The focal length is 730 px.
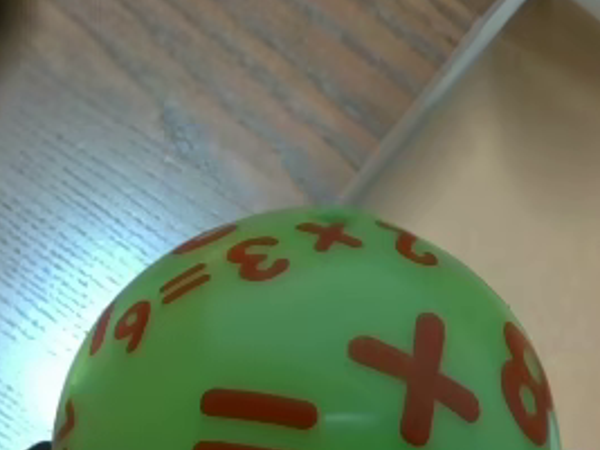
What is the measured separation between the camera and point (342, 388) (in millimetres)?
71

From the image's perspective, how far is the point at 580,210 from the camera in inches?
9.19

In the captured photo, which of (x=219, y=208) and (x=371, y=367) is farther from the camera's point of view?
(x=219, y=208)

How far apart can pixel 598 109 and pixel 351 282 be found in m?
0.18

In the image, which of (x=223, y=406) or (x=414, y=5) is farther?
(x=414, y=5)

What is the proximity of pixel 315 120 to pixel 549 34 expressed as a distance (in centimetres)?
7.7

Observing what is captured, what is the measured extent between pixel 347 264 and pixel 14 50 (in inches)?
8.25

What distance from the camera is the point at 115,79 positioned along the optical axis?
0.25 metres

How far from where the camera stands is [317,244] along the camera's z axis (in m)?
0.08

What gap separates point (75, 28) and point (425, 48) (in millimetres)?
117

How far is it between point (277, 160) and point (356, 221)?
0.16 meters

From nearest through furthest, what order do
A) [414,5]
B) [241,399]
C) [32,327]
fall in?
[241,399], [414,5], [32,327]

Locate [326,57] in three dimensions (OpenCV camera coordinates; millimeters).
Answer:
(9, -54, 238)

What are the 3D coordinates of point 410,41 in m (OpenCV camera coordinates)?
(0.035, -0.058, 0.234)

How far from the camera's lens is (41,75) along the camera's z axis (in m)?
0.25

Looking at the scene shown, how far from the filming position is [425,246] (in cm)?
9.0

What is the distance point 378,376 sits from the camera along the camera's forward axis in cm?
7.2

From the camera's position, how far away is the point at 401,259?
8.4 centimetres

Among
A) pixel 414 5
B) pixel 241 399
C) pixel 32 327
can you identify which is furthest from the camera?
pixel 32 327

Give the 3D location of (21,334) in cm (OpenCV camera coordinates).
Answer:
(-10.2, 4.0, 26.7)

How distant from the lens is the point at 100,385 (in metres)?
0.08
